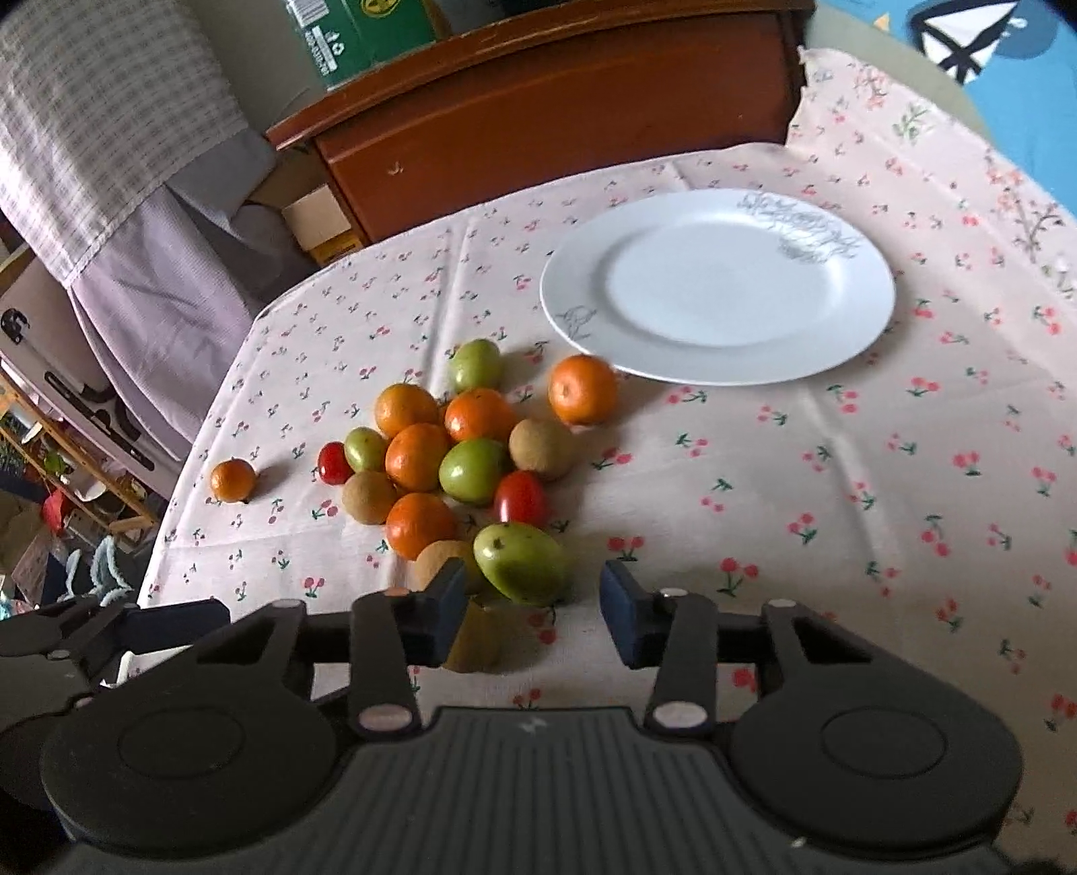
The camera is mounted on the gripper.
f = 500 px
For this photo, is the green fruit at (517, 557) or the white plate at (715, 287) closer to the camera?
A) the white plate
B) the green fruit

B)

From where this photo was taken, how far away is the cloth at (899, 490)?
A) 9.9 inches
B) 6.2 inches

B)

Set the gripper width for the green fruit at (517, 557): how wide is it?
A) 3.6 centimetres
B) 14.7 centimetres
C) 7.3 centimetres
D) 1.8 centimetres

A)

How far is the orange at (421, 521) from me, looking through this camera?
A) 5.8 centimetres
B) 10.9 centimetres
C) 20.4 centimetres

C)

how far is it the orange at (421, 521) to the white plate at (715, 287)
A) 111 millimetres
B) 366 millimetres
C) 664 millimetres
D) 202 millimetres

D)

